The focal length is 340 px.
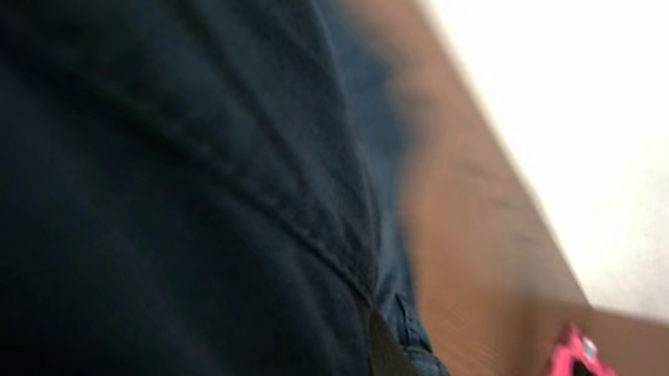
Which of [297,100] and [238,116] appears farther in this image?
[297,100]

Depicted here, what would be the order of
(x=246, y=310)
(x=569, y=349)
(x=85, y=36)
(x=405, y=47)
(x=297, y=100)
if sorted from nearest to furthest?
(x=85, y=36) < (x=246, y=310) < (x=297, y=100) < (x=405, y=47) < (x=569, y=349)

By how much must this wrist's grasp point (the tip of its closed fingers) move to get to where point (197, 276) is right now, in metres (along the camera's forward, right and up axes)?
(0.060, -0.063, -0.007)

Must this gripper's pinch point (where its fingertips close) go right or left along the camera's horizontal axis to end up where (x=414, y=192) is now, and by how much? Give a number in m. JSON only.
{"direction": "right", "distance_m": 0.070}

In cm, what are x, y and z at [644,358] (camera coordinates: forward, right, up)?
(83.5, 76.2, -42.2)

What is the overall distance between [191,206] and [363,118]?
14.7 cm

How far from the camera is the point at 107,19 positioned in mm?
138

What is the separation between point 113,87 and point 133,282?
8.2 cm

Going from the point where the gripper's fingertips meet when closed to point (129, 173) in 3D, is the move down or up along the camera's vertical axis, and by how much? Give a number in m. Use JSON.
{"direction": "up", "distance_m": 0.040}

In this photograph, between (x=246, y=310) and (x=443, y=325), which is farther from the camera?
(x=443, y=325)

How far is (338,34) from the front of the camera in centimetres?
24.2

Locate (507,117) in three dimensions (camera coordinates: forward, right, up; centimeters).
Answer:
(42.3, 21.3, 8.9)

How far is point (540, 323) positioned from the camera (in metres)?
0.612

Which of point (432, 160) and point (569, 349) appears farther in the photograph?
point (569, 349)

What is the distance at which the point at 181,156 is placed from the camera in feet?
0.535

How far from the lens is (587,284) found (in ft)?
2.517

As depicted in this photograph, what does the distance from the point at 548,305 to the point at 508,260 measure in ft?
0.833

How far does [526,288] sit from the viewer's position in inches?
21.42

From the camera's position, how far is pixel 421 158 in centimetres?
31.3

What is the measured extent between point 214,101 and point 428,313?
0.890ft

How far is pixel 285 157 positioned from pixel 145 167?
75mm

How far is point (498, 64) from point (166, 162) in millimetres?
347

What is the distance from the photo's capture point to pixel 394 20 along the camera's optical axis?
282mm

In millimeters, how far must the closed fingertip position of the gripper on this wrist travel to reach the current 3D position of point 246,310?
88

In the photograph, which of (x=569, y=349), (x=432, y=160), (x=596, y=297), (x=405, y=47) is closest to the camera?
(x=405, y=47)

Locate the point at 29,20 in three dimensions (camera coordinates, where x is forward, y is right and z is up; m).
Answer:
(0.121, -0.110, 0.061)

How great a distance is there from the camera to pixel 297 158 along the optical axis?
20.7 centimetres
